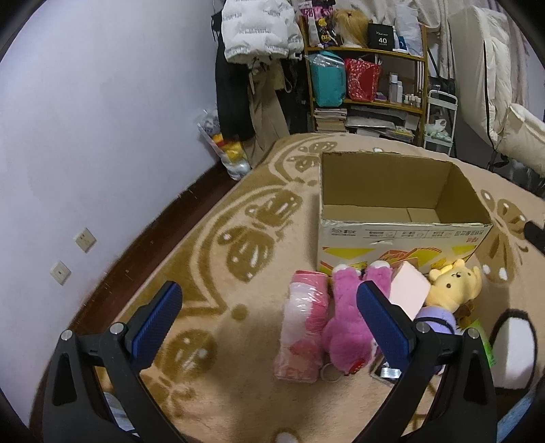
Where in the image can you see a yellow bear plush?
(453, 288)

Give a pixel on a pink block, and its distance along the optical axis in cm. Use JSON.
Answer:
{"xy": [406, 295], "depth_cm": 18.4}

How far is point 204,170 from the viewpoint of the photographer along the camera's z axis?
1284 mm

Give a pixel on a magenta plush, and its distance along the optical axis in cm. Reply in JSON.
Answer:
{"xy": [347, 323], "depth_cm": 16.9}

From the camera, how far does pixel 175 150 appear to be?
3.379 feet

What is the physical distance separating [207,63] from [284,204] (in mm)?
1178

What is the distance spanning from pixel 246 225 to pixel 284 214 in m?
0.07

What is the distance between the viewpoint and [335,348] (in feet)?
0.55

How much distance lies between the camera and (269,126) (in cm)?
114.6

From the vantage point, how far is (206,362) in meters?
0.20

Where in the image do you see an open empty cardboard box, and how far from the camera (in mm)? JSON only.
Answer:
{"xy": [401, 235], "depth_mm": 190}

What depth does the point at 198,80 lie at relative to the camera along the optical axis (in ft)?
3.21

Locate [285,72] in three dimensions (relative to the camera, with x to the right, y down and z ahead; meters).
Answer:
(0.097, -0.903, 1.033)

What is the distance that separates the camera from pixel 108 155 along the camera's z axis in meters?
0.70

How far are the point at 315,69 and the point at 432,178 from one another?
3.155 ft

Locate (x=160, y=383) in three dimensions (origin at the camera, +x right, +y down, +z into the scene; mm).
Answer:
(-140, 207, 183)

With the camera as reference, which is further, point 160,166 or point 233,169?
point 233,169

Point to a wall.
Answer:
(84, 136)

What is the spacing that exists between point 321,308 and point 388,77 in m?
1.35

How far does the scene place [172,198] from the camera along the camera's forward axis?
3.677ft

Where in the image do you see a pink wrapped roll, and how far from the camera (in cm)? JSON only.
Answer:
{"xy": [302, 337], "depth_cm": 19.5}

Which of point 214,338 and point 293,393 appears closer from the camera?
point 293,393
